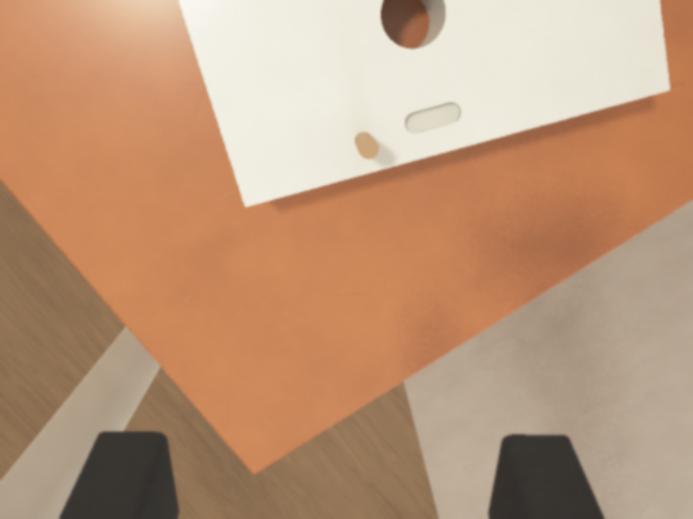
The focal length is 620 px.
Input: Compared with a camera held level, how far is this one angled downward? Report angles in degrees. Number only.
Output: 74
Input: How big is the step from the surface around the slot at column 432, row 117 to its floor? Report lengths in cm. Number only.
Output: 0.6
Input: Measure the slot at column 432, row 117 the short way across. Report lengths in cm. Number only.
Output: 1.0
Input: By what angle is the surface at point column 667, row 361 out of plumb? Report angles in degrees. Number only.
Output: 0
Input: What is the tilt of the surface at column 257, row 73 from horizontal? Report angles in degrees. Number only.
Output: 0
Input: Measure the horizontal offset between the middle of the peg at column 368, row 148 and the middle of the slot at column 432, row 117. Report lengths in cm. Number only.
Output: 3.3
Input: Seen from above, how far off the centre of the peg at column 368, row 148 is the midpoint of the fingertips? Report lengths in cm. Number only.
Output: 3.5
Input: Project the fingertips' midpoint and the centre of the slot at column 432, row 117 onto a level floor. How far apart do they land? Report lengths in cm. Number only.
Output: 6.3
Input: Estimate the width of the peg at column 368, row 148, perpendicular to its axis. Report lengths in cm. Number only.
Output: 0.9
